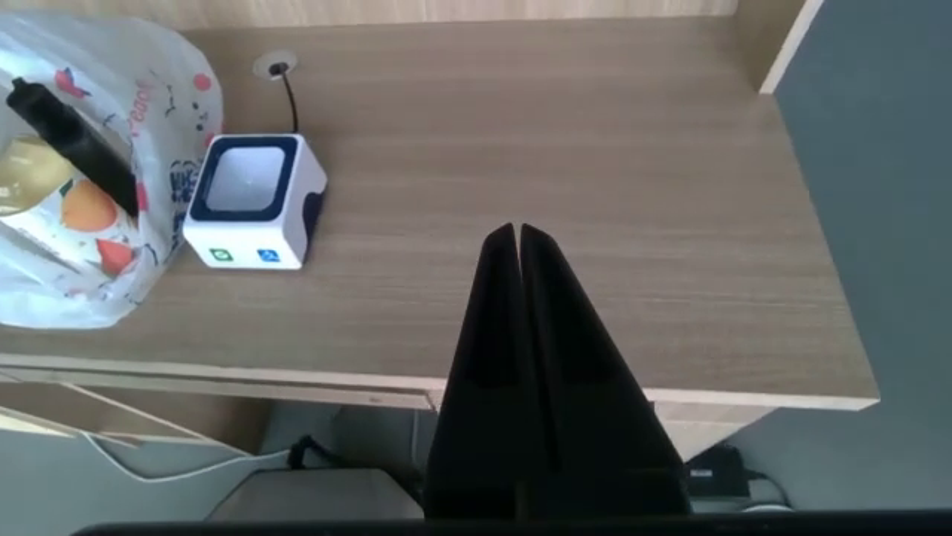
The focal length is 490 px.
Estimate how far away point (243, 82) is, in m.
0.605
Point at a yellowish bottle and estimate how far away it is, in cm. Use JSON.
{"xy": [57, 209], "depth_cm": 35.9}
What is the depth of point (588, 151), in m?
0.497
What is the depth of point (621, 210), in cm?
45.5
